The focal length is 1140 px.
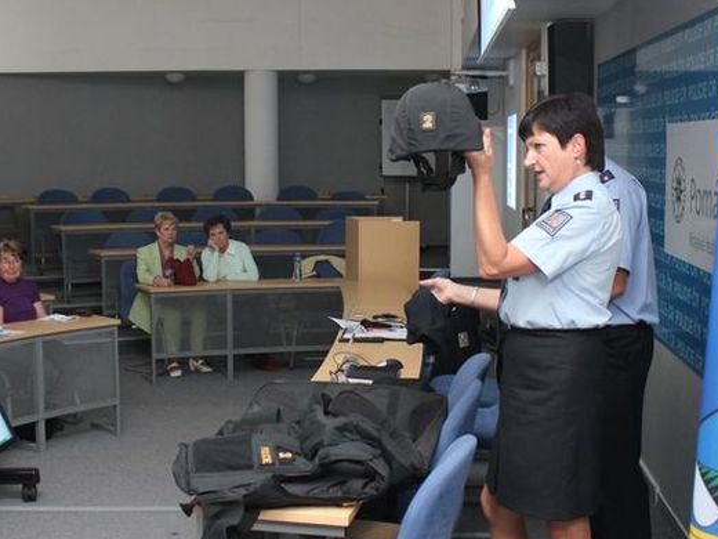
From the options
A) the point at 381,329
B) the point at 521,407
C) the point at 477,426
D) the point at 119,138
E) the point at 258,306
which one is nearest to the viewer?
the point at 521,407

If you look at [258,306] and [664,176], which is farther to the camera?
[258,306]

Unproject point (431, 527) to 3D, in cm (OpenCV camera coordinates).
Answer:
(19, 66, 293)

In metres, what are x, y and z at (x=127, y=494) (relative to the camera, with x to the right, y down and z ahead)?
(-1.12, 1.09, 5.53)

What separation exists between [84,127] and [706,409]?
13649mm

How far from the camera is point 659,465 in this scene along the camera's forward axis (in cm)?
526

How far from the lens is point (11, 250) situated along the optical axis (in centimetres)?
690

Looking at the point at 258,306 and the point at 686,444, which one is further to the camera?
the point at 258,306

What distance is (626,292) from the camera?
365 cm

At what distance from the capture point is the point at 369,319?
597cm

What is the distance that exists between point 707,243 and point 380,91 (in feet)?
39.1

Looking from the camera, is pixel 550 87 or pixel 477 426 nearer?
pixel 477 426

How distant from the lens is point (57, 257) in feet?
39.5

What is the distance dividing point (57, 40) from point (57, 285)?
10.9 feet

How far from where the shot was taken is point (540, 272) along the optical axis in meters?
3.00

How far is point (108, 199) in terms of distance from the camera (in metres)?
13.6

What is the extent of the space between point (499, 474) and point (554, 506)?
6.9 inches

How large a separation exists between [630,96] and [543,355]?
10.4 feet

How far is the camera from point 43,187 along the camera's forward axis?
48.2 feet

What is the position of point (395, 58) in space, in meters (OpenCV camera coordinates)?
(0.43, -2.48, 13.46)

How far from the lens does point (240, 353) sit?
8.23 metres

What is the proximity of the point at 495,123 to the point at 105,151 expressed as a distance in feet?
18.4

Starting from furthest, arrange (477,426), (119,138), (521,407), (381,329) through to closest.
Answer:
(119,138) > (381,329) > (477,426) > (521,407)
